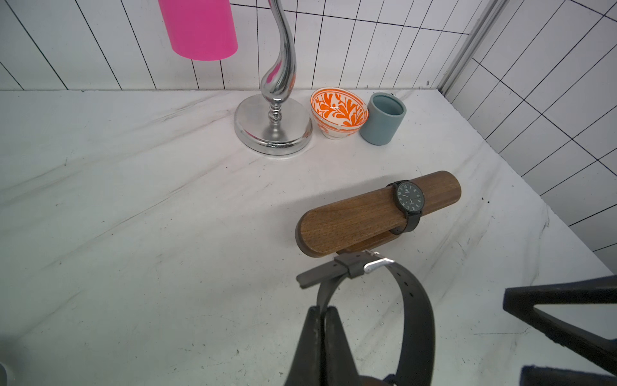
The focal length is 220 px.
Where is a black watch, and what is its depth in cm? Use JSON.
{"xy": [408, 193], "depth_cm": 27.5}
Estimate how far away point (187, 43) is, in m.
0.260
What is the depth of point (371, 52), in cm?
54.5
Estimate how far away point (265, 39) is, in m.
0.446
